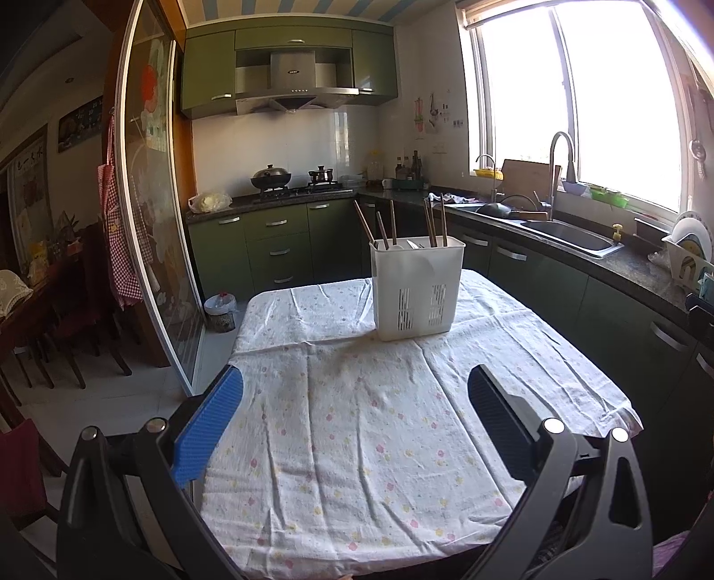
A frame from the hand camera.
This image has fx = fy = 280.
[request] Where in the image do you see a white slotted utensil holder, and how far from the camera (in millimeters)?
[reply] (417, 290), 412 mm
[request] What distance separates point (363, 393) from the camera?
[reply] ~348 mm
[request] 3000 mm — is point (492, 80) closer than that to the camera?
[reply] yes
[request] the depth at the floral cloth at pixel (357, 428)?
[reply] ~295 mm
